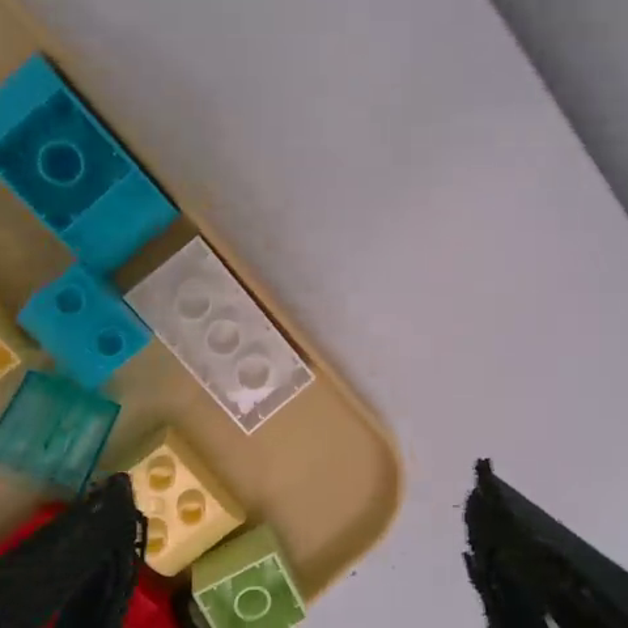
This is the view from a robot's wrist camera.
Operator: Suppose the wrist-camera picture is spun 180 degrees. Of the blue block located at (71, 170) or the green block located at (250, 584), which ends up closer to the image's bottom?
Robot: The blue block
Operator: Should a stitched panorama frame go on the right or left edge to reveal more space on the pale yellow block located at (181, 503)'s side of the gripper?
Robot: Left
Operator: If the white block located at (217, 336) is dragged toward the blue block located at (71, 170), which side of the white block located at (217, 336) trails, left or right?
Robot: Right
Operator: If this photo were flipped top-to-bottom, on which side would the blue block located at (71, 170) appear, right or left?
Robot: Left
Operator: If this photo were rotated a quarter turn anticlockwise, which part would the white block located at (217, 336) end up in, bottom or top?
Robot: Bottom
